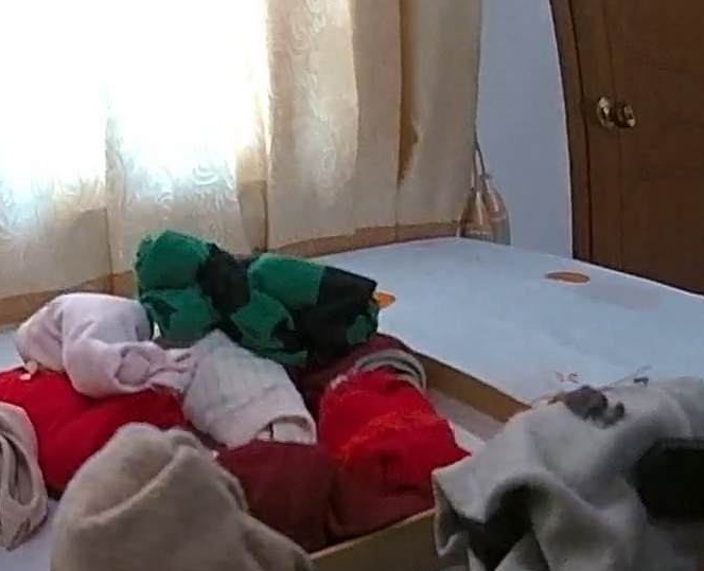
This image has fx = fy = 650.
**Estimate the camera's range to the spot at pixel (120, 388). Answer in centimetres. Roughly is fine.**
25 centimetres.

**Estimate the camera's range to the spot at pixel (339, 190). Answer in centimetres. Roughly is fine.**
73 centimetres.

**Estimate the camera's range to the spot at pixel (206, 167). Answer in centimetres. Roughly is fine.**
64 centimetres.

**Estimate the camera's range to the spot at pixel (145, 289). Answer in centimetres. Roughly is fine.**
32 centimetres.

**Estimate the camera's range to the spot at pixel (86, 335). Answer in centimetres. Roughly is fine.**
26 centimetres.

**Estimate the camera's range to the spot at pixel (311, 69). Answer in centimetres. Roughly is fine.**
68 centimetres.

